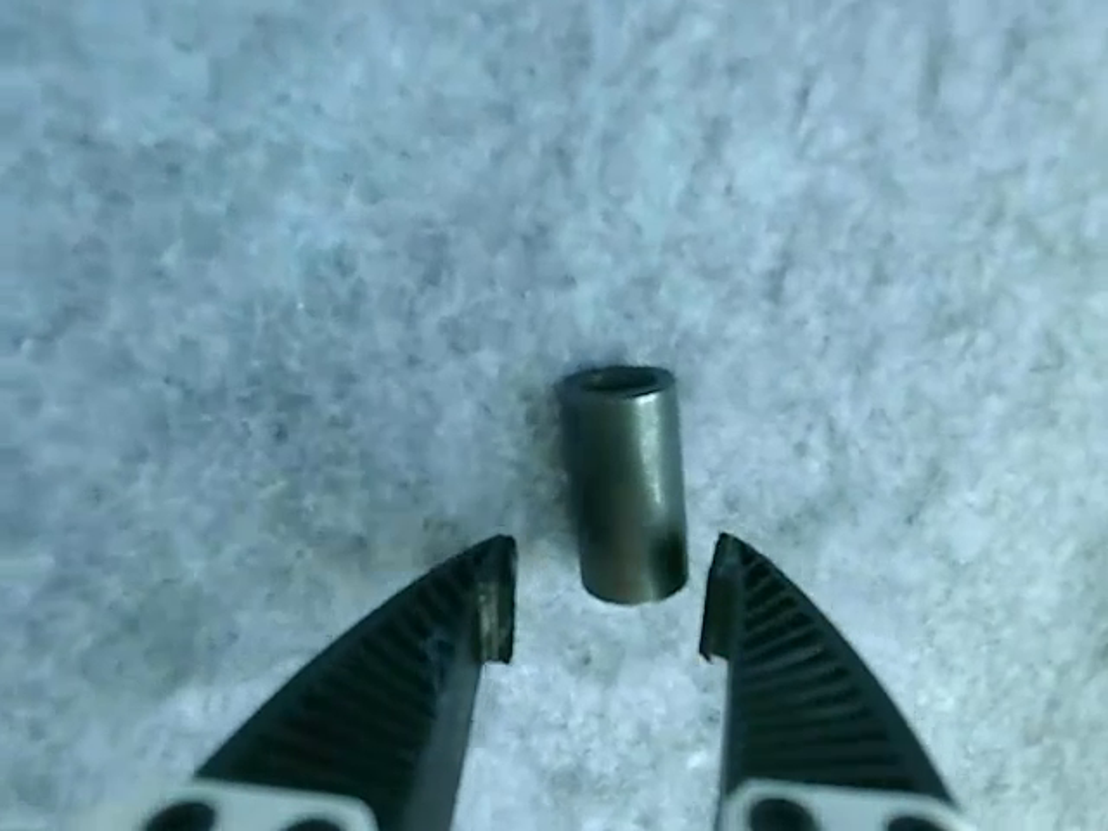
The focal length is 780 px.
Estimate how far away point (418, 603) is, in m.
0.105
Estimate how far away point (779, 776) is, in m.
0.079
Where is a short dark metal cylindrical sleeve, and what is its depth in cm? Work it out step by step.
Pixel: (620, 423)
Edges: (615, 368), (637, 602)
Span in pixels = √((637 - 615)² + (602 - 368)²) = 235 px
Real span ≈ 3.7 cm
Depth = focal length · real span / span in pixels = 780 · 3.7 / 235 = 12.3 cm
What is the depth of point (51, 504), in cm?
10.5
